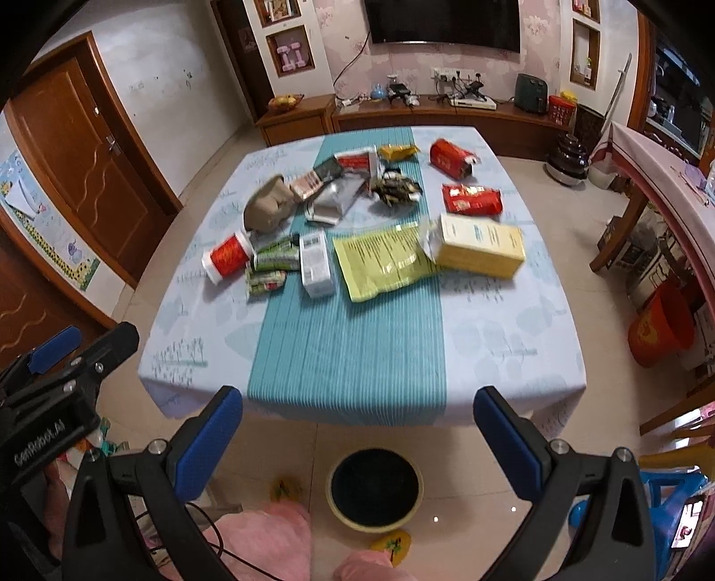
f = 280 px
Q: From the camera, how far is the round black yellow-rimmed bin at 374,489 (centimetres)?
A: 70.9 centimetres
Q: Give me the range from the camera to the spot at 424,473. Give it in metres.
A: 0.726 metres
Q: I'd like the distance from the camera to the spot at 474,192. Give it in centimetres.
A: 39.8 centimetres
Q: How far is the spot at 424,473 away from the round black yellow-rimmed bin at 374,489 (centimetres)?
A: 16.4 centimetres
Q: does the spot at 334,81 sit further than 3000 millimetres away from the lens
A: no
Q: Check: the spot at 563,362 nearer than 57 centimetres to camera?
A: yes
